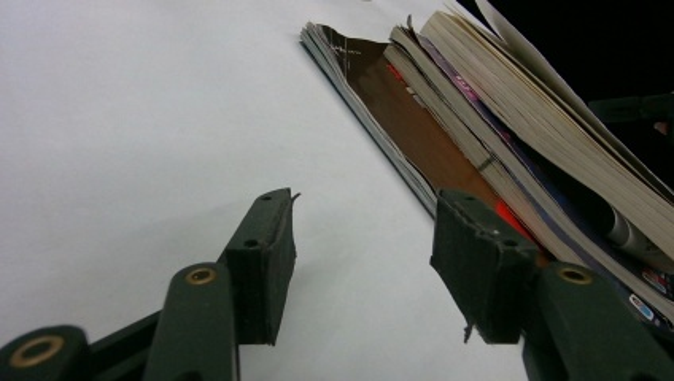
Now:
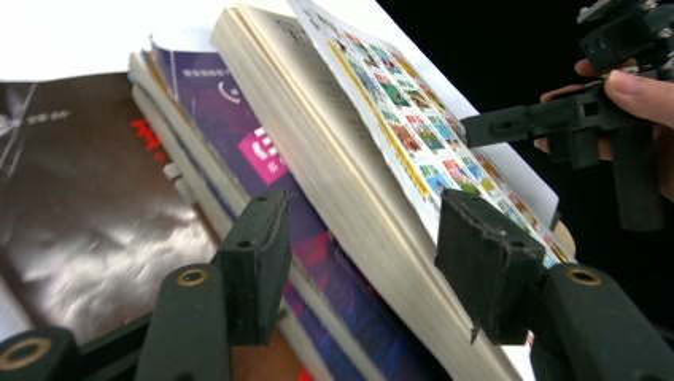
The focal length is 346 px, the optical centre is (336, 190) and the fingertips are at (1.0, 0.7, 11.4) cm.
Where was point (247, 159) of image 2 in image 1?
[458, 88]
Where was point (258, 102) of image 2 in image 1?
[458, 62]
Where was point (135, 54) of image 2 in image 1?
[396, 28]
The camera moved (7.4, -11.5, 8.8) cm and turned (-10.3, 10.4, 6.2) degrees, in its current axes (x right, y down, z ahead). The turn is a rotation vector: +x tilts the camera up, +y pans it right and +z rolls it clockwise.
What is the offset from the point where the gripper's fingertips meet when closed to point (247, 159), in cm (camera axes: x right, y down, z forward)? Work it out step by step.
Match in image 1: (458, 88)
Lens distortion: small
Without the rotation = (458, 88) rotated by (10.3, -10.4, -6.2) degrees = (382, 12)
Disparity in y = 12 - 159 = -147 px
Pixels from centre = 12 - 190 = -178 px
Depth = (focal length * move down - pixels from centre * move ahead) / disparity = (346 * (-11.5) - (-178) * 8.8) / (-147) = (-3979 - (-1566.4)) / (-147) = -2412.6 / (-147) = 16.4 cm
Right of the camera = (x - centre x) * depth / focal length = (247 - 336) * 16.4 / 346 = -4.2 cm
Down from the camera = (y - centre y) * depth / focal length = (159 - 190) * 16.4 / 346 = -1.5 cm
From the fingertips = (right, down, depth) - fingertips = (-4.2, -1.5, 16.4) - (1.0, 0.7, 11.4) = (-5.2, -2.2, 5.0) cm
Between the fingers? no
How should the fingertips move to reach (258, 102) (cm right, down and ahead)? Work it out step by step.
Match in image 1: (458, 62)
Lens distortion: small
Without the rotation = (458, 62) rotated by (10.3, -10.4, -6.2) degrees = (380, -17)
Disparity in x = 380 - 258 = 122 px
Pixels from centre = 380 - 336 = 44 px
Depth = (focal length * move right - pixels from centre * move ahead) / disparity = (346 * 7.4 - 44 * 8.8) / 122 = (2560.4 - 387.2) / 122 = 2173.2 / 122 = 17.8 cm
Right of the camera = (x - centre x) * depth / focal length = (258 - 336) * 17.8 / 346 = -4.0 cm
Down from the camera = (y - centre y) * depth / focal length = (102 - 190) * 17.8 / 346 = -4.5 cm
From the fingertips = (right, down, depth) - fingertips = (-4.0, -4.5, 17.8) - (1.0, 0.7, 11.4) = (-5.0, -5.2, 6.4) cm
Between the fingers? no
